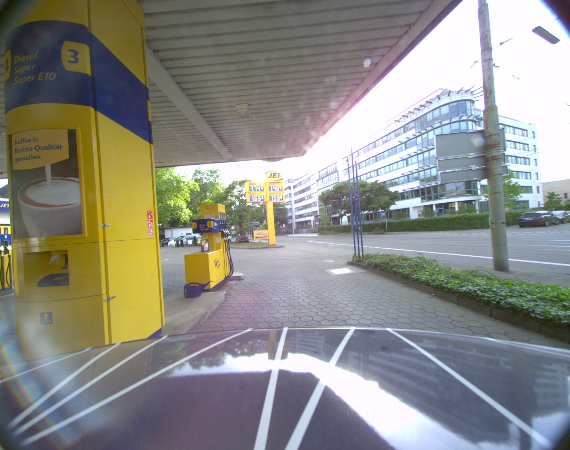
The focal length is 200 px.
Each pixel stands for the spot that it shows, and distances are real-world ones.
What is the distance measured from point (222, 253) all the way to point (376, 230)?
29501 mm

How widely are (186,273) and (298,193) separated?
3036 inches

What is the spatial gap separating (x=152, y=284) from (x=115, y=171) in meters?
1.45

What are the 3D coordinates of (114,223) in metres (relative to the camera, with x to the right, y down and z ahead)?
(-1.85, -0.04, 2.16)

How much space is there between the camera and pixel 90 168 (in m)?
1.94

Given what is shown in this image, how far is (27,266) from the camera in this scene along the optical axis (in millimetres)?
1735

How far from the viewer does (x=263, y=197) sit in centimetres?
2067

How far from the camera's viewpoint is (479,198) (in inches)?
1208

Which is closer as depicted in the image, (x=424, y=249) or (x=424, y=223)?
(x=424, y=249)

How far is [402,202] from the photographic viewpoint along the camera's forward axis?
38796 millimetres

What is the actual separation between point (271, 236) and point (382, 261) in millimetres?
14566

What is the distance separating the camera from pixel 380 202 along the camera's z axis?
29425mm

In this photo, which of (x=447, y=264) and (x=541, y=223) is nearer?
(x=447, y=264)

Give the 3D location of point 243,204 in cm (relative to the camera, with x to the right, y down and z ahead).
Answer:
(-552, -293, 2616)

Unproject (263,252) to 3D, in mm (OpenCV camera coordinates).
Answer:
(-1878, 2153, 17030)

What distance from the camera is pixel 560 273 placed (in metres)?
6.19

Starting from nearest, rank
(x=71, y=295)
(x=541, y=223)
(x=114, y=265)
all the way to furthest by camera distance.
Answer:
(x=71, y=295) → (x=114, y=265) → (x=541, y=223)

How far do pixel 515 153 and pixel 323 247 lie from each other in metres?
53.1

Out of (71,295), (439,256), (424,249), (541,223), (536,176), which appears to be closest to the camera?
(71,295)

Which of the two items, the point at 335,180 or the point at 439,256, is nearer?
the point at 439,256

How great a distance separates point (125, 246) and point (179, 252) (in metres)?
20.7

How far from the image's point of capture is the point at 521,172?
1669 inches

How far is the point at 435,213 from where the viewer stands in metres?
31.0
